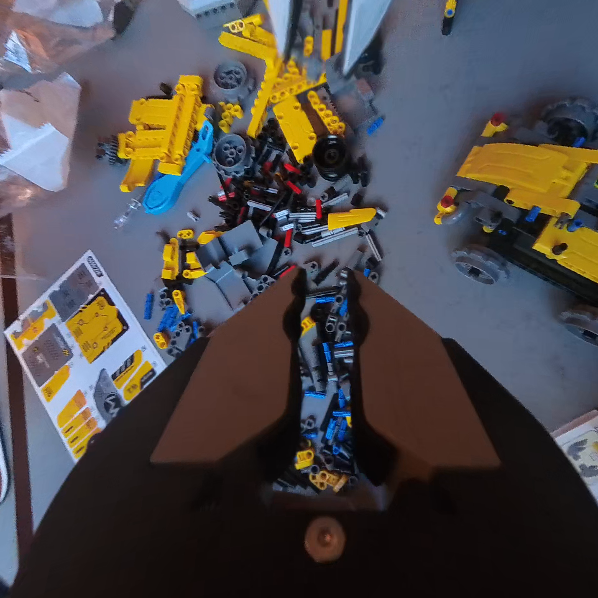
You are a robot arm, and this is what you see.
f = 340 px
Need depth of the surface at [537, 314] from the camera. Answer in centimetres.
~22.5 cm
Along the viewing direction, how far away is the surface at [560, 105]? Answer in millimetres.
~207 mm
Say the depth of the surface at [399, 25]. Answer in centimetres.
~28.0 cm
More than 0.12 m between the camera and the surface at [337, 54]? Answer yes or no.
yes
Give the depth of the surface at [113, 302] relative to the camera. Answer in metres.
~0.337 m
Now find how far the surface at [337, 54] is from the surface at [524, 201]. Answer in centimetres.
~18.7 cm
